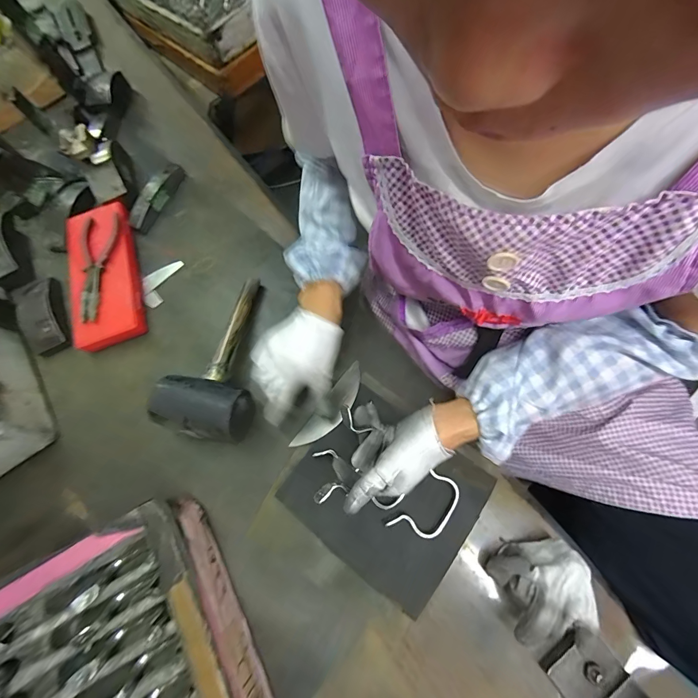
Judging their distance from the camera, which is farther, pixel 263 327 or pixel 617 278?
pixel 263 327

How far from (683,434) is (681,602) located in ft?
0.530

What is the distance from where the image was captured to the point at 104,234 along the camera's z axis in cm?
58.3

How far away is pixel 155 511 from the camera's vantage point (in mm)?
367

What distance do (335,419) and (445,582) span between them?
0.219 meters

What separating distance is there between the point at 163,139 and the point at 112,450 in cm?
67.0

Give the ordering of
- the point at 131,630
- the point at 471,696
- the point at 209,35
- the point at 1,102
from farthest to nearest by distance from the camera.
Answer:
the point at 209,35 > the point at 1,102 > the point at 131,630 > the point at 471,696

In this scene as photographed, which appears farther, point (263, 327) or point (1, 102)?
point (1, 102)

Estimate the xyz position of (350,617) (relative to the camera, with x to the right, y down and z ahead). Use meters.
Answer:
(0.002, 0.300, 0.392)

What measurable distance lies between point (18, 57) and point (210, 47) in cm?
46.0

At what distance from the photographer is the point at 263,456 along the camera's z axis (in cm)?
46.9

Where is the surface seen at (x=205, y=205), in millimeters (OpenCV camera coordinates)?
(-256, -256, 628)

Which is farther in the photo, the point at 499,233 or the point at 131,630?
the point at 131,630

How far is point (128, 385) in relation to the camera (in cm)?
52.2

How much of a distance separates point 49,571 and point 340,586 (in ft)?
1.000

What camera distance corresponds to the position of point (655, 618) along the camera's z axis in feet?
1.129

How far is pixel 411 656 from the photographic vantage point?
0.375 meters

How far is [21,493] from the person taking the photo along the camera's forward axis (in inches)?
19.87

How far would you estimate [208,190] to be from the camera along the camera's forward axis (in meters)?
0.641

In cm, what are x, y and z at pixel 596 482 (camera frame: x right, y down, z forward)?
(27.6, 14.9, 39.2)

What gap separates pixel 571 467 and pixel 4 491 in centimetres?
76.7

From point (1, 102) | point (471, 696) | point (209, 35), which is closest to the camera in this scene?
point (471, 696)

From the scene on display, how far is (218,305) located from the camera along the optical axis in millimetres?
537
